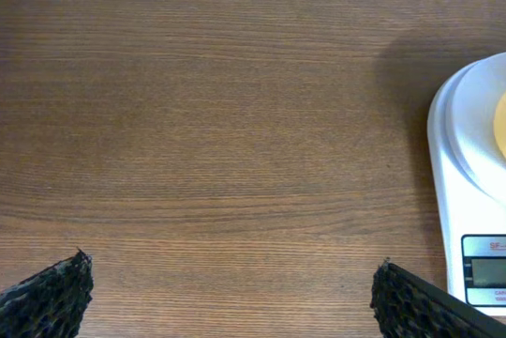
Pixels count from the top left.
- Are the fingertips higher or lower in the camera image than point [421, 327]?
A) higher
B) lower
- A) higher
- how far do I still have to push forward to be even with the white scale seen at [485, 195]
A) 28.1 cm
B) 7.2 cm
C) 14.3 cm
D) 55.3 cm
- C) 14.3 cm
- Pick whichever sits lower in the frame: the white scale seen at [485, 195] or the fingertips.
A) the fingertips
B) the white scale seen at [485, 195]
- A) the fingertips
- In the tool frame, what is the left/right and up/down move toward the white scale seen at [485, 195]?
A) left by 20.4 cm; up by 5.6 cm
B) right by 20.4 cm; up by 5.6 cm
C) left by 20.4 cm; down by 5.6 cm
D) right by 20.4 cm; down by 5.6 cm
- D) right by 20.4 cm; down by 5.6 cm
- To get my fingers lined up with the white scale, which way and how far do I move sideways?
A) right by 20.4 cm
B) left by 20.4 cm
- A) right by 20.4 cm
